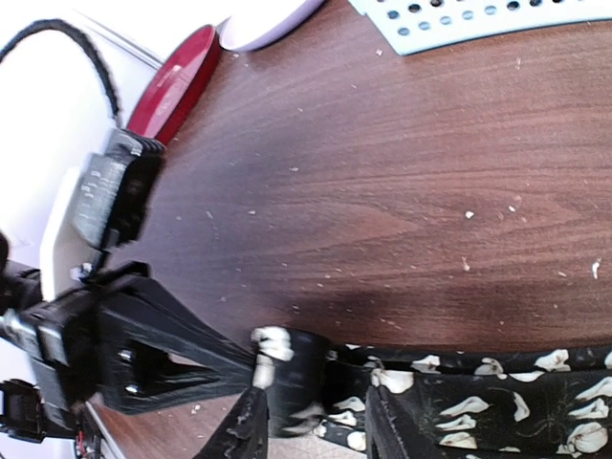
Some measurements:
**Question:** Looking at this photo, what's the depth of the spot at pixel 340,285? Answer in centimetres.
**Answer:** 18 cm

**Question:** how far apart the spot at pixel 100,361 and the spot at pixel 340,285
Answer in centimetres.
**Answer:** 13 cm

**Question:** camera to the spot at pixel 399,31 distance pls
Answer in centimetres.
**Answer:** 18 cm

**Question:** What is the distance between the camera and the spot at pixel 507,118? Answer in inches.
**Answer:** 6 in

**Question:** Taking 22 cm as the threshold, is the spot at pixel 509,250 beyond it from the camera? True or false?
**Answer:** false

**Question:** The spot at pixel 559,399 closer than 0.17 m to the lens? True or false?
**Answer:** true

